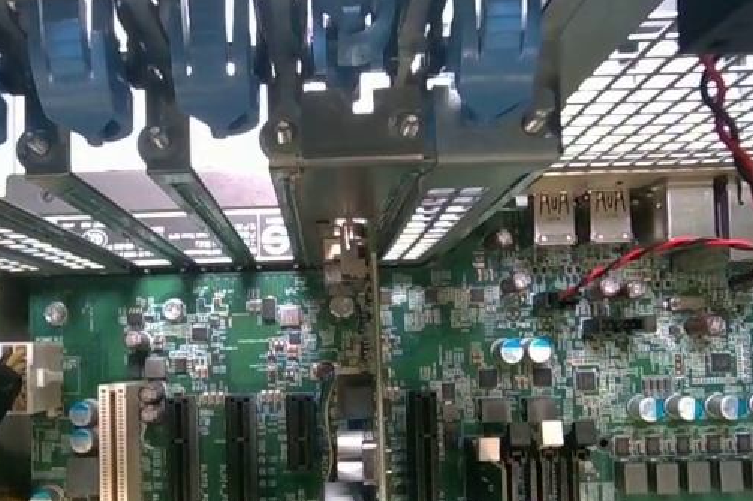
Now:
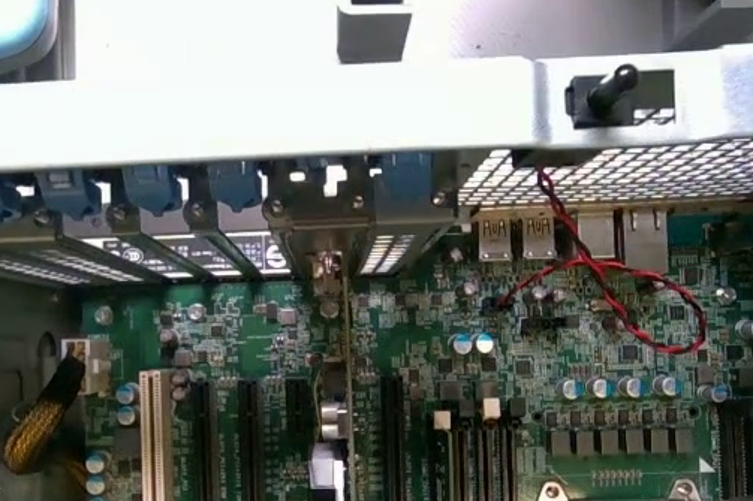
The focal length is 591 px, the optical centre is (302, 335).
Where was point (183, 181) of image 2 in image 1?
[136, 92]
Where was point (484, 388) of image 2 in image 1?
[536, 407]
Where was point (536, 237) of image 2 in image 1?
[608, 214]
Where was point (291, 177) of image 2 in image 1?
[304, 87]
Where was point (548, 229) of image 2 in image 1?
[623, 205]
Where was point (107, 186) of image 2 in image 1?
[19, 100]
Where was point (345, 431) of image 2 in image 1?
[373, 473]
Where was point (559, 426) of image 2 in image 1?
[631, 456]
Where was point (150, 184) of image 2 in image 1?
[79, 91]
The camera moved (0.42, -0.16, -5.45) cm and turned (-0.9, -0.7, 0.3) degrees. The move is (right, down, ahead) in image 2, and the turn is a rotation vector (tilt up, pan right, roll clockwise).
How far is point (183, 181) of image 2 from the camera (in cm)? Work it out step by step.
Match in image 1: (136, 92)
Lens distortion: small
Corrected for the turn = (136, 92) rotated by (0.9, 0.7, -0.3) degrees = (141, 83)
Shift in y = 83 - 181 = -98 px
Pixels from centre = 83 - 335 = -252 px
Depth = (focal length * move down - pixels from centre * move ahead) / shift = (591 * (-0.16) - (-252) * (-5.45)) / (-98) = (-94.56 - 1373.4) / (-98) = -1467.96 / (-98) = 15.0 cm
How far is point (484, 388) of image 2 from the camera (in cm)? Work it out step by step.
Match in image 1: (536, 407)
Lens distortion: small
Corrected for the turn = (536, 407) rotated by (0.9, 0.7, -0.3) degrees = (544, 397)
Shift in x = 544 - 484 = 60 px
Pixels from centre = 544 - 302 = 242 px
Depth = (focal length * move right - pixels from centre * move ahead) / shift = (591 * 0.42 - 242 * (-5.45)) / 60 = (248.22 - (-1318.9)) / 60 = 1567.12 / 60 = 26.1 cm
